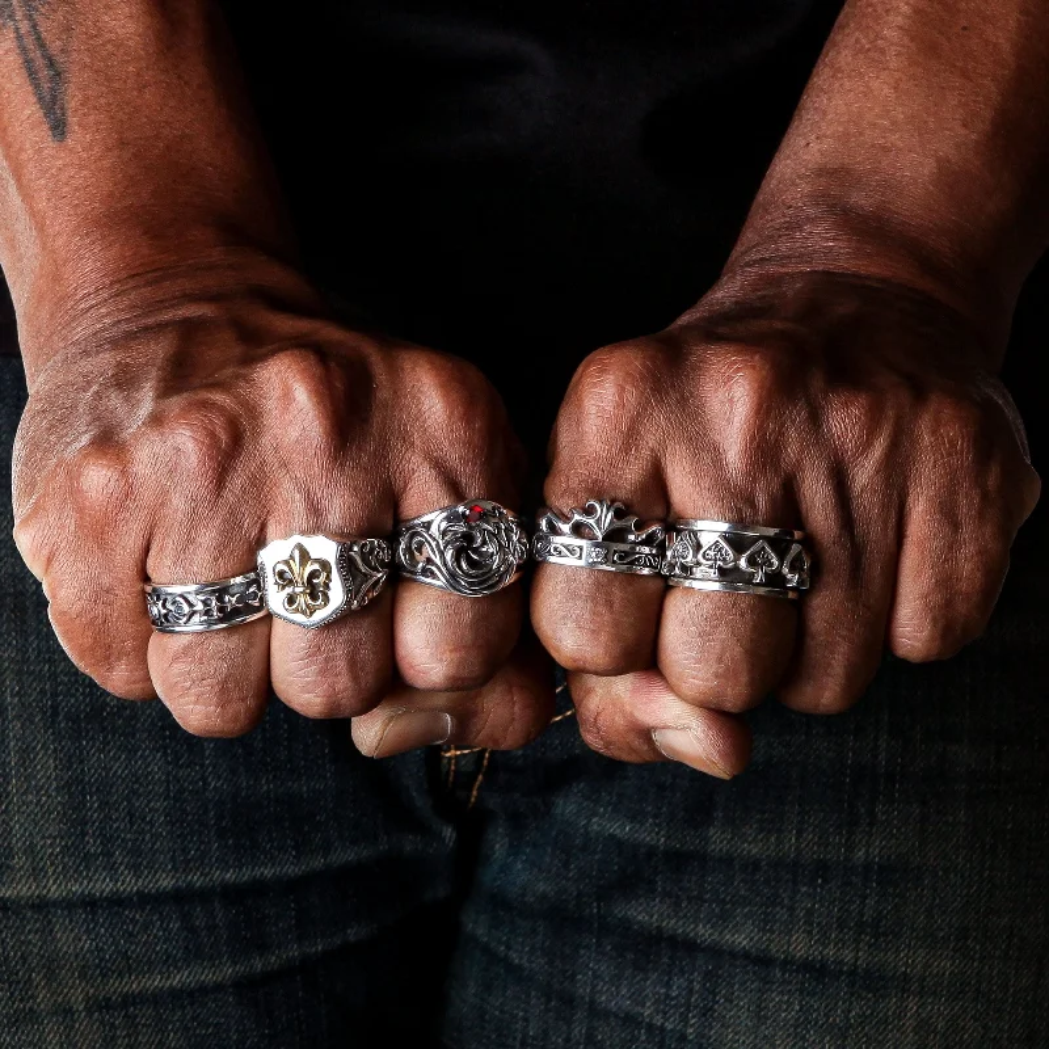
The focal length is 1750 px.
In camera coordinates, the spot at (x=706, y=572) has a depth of 29.1 centimetres.
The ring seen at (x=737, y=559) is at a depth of 29.1 centimetres.
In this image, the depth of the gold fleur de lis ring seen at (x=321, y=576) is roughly 28.4 centimetres.
